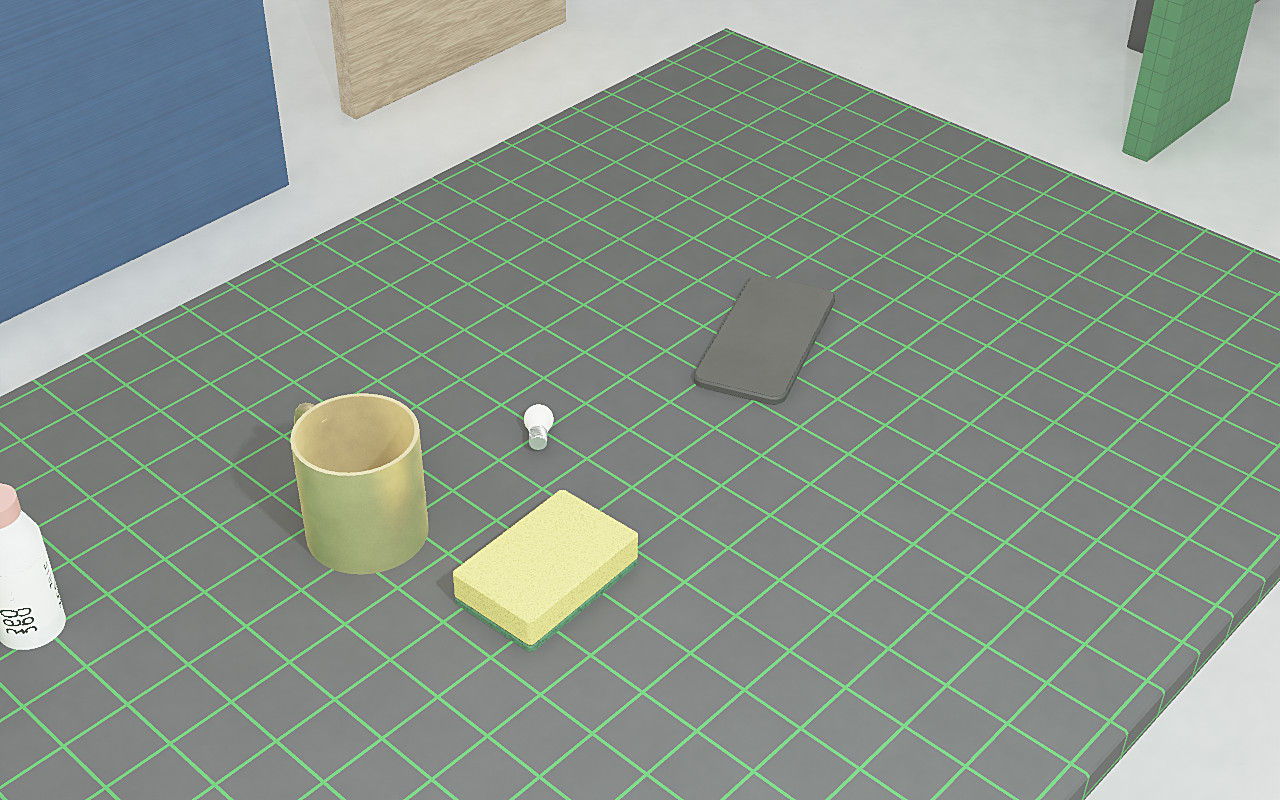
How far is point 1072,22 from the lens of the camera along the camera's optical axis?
3.37m

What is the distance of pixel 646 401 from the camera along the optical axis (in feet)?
4.36

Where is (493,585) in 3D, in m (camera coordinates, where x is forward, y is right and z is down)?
(1.127, -0.098, 0.124)

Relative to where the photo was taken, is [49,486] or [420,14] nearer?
[49,486]

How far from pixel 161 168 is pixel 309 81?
57.3cm

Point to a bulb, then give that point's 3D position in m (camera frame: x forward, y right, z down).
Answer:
[538,425], at (1.278, -0.077, 0.019)

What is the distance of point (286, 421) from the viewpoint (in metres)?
1.31

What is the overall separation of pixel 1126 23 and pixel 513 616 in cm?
264.8

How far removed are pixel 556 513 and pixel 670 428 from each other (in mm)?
158

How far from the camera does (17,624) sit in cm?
110.5

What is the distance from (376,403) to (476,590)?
6.25 inches

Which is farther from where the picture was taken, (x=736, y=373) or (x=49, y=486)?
(x=736, y=373)

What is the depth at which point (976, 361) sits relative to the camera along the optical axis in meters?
1.37

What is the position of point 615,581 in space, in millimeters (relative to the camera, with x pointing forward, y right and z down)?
(1171, -17, 126)

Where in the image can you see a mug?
(364, 503)

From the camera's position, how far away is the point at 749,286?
1.44m

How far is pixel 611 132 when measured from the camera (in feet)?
5.43

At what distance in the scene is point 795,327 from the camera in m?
1.39

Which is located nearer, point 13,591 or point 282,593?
point 13,591
